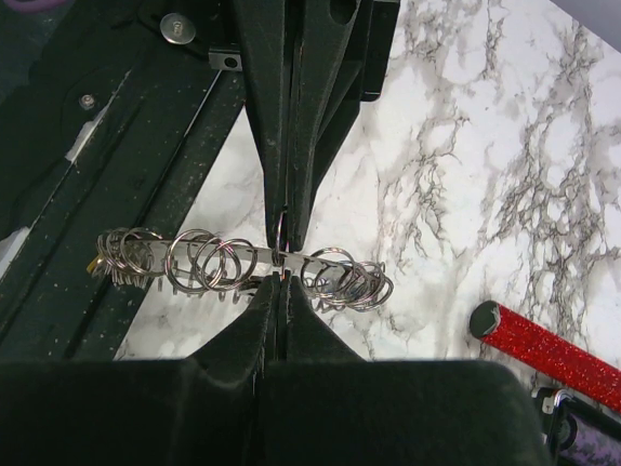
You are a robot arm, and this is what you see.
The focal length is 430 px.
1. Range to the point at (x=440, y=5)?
It's about 49.1 centimetres away.
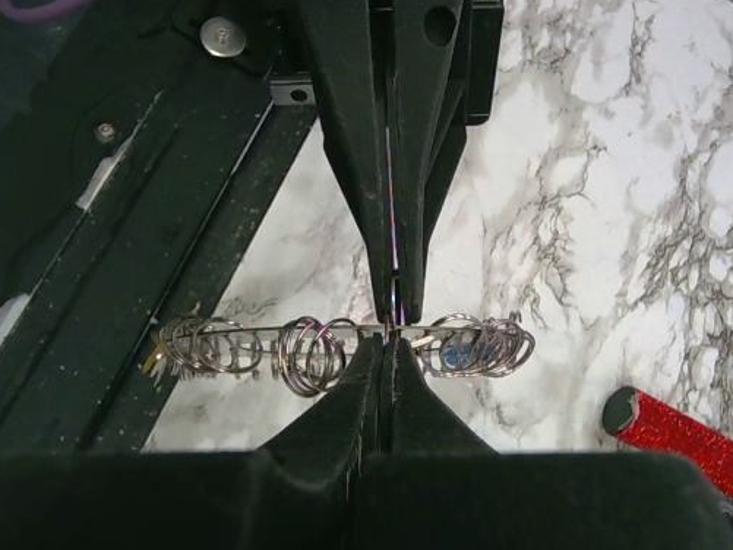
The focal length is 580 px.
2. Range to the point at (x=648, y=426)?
It's about 38.2 centimetres away.
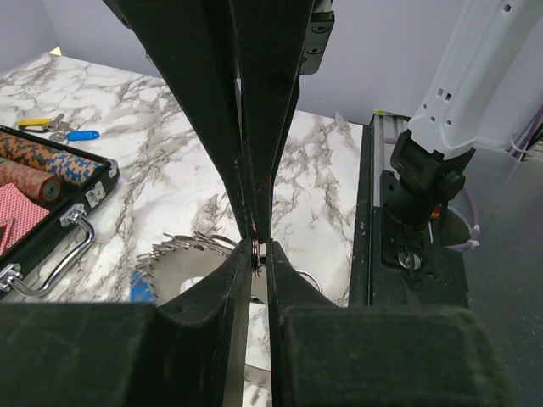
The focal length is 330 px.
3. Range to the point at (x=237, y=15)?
It's about 8.0 centimetres away.
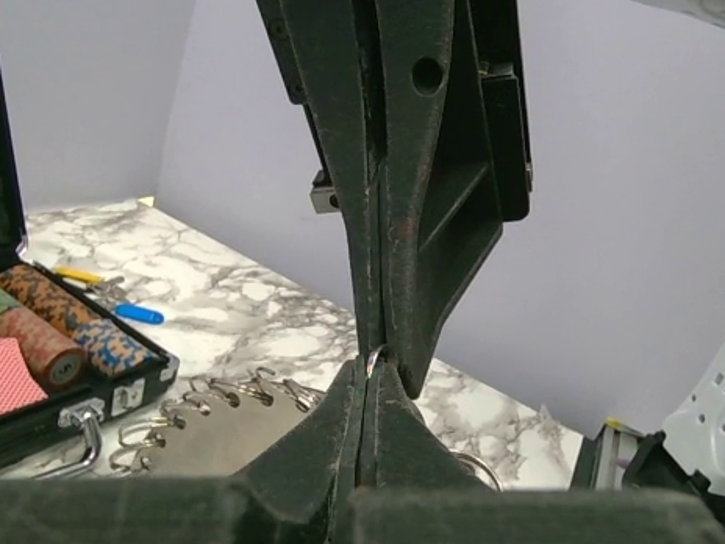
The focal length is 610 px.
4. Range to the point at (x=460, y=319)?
It's about 80.7 centimetres away.
